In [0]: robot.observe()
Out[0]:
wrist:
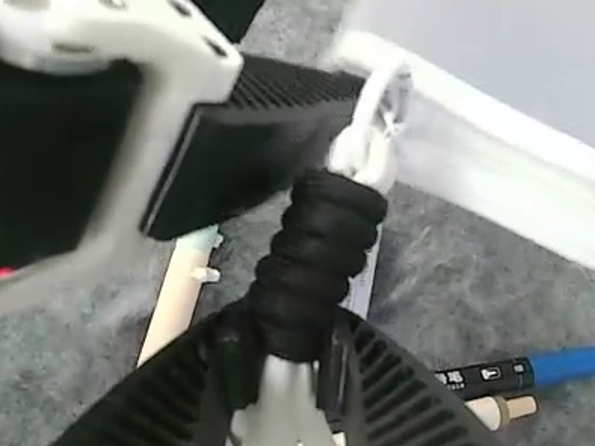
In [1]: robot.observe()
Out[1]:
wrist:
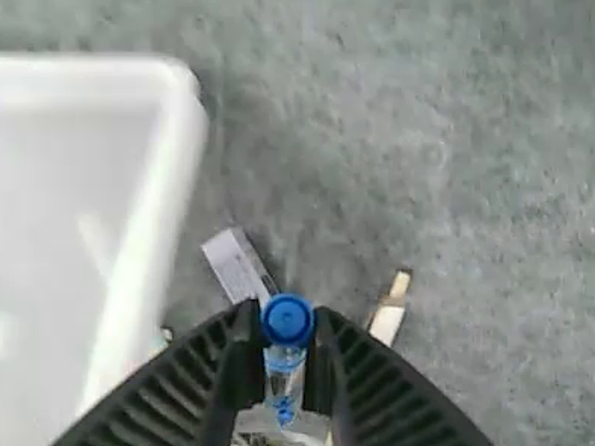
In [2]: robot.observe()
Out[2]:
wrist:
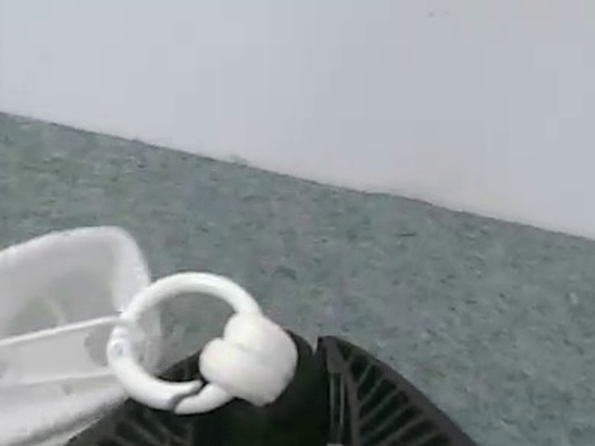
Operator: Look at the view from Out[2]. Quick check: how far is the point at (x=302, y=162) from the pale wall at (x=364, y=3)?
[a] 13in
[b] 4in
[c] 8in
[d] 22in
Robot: [b] 4in
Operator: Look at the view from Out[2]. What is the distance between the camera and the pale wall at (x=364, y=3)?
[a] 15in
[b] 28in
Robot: [a] 15in
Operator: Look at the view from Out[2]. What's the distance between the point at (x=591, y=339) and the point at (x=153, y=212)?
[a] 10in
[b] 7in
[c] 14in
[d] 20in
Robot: [a] 10in
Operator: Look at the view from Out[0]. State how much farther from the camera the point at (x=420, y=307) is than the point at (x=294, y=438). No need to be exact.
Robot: 4in
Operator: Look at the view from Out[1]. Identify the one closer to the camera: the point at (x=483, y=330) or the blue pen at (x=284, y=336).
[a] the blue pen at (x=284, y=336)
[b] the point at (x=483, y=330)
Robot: [a] the blue pen at (x=284, y=336)
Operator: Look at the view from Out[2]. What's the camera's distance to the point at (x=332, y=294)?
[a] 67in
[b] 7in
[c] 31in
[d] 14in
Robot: [d] 14in
